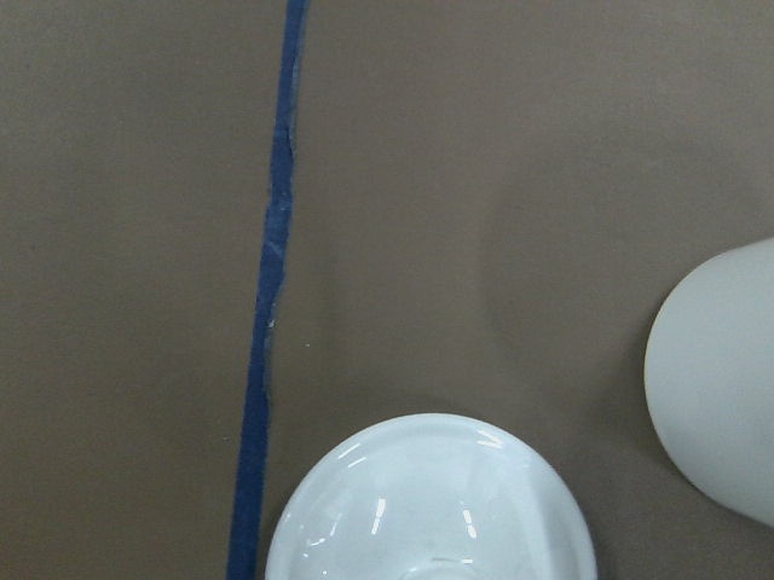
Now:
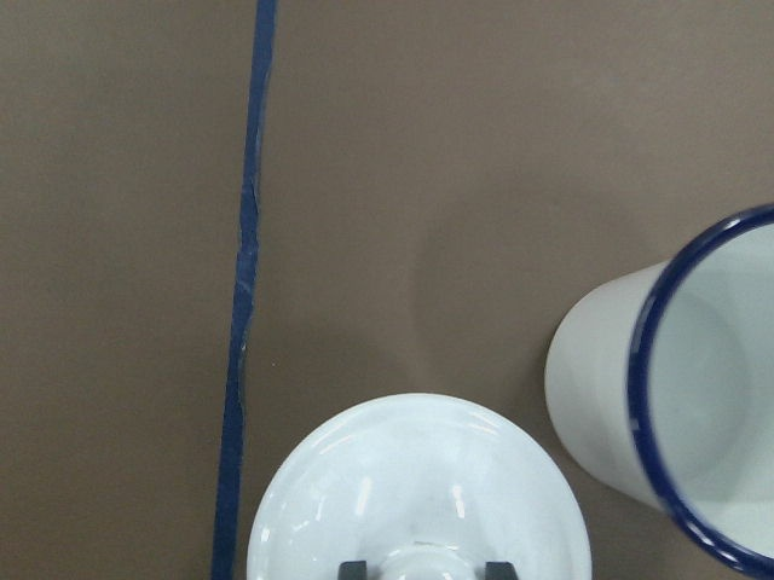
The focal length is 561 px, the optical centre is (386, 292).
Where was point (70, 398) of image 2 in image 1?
[57, 380]
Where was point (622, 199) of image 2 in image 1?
[736, 154]
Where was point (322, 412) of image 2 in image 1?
[367, 405]
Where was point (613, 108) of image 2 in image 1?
[724, 44]
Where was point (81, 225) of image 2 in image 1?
[77, 170]
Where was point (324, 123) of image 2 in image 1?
[374, 54]
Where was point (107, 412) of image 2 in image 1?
[101, 399]
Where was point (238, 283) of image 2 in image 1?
[267, 245]
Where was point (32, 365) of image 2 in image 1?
[11, 339]
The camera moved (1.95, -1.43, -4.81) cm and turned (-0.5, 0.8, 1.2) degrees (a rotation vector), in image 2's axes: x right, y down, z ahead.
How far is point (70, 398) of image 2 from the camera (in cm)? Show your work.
Match in image 1: (57, 380)
Lens distortion: small
Without the rotation = (57, 380) rotated by (0.5, -0.8, -1.2) degrees = (49, 383)
Parallax in x = 49 - 70 = -21 px
Pixels from centre = 49 - 386 = -337 px
Depth = (focal length × move right - pixels from centre × move ahead) / parallax = (561 × 1.95 - (-337) × (-4.81)) / (-21) = (1093.95 - 1620.97) / (-21) = -527.02 / (-21) = 25.1 cm
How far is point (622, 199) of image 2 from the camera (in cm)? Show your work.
Match in image 1: (736, 154)
Lens distortion: small
Without the rotation = (736, 154) rotated by (0.5, -0.8, -1.2) degrees = (723, 143)
Parallax in x = 723 - 622 = 101 px
Pixels from centre = 723 - 386 = 337 px
Depth = (focal length × move right - pixels from centre × move ahead) / parallax = (561 × 1.95 - 337 × (-4.81)) / 101 = (1093.95 - (-1620.97)) / 101 = 2714.92 / 101 = 26.9 cm
